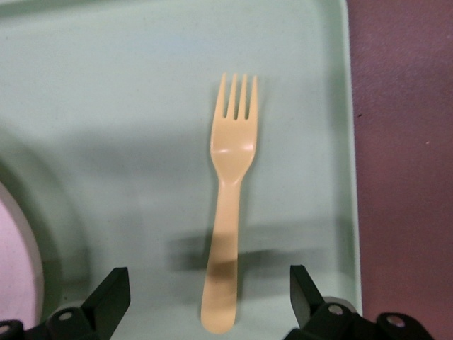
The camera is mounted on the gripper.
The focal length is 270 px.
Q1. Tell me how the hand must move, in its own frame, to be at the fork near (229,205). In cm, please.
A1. right 1.2, up 4.1 and back 0.5

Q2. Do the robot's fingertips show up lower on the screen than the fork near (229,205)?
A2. yes

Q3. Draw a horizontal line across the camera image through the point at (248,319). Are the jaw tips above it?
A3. yes

